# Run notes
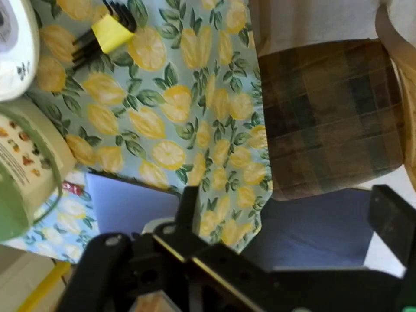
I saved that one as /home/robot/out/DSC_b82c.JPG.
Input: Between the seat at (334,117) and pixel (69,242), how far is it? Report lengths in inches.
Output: roughly 34.7 inches
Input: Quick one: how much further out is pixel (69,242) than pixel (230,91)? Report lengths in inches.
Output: roughly 7.6 inches
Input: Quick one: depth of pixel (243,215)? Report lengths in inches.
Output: roughly 39.9 inches
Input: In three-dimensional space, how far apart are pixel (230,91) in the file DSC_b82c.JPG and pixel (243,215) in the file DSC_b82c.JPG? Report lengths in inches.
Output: roughly 16.0 inches
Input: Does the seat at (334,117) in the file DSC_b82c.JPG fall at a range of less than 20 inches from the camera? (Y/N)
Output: N
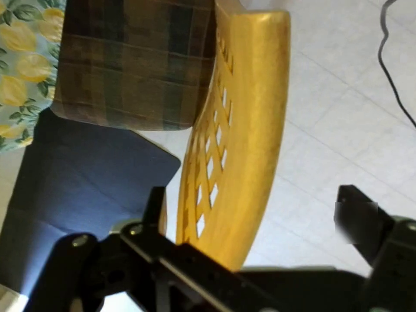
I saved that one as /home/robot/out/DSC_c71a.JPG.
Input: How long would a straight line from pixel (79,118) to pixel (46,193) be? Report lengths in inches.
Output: roughly 42.6 inches
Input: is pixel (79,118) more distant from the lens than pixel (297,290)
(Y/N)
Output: Y
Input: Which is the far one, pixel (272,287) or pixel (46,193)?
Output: pixel (46,193)
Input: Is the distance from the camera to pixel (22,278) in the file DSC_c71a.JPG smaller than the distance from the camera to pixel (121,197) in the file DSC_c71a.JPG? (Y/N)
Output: N
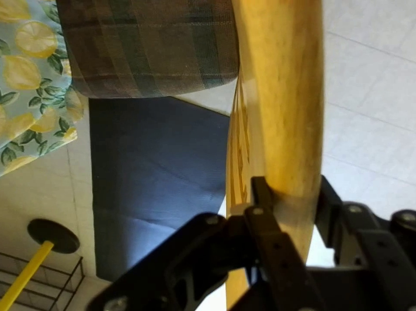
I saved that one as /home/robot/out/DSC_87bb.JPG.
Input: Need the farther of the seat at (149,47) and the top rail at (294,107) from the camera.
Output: the seat
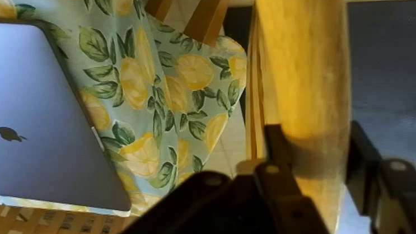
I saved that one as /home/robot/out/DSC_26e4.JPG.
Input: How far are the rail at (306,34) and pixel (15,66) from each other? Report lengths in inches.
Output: roughly 16.8 inches
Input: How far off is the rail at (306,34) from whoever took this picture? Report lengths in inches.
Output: roughly 4.6 inches
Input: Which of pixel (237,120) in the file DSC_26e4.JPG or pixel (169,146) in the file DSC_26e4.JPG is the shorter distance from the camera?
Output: pixel (169,146) in the file DSC_26e4.JPG
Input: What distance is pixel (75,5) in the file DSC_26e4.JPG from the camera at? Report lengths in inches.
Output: roughly 16.6 inches
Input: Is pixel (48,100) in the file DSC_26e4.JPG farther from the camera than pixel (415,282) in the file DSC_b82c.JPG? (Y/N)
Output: Y
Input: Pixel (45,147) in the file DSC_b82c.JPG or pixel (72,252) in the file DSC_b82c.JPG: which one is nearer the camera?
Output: pixel (45,147) in the file DSC_b82c.JPG
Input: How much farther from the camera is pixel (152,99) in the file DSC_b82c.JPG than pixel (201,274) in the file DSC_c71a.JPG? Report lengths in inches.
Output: 21.4 inches
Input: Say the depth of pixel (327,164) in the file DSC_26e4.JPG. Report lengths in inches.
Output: roughly 5.7 inches
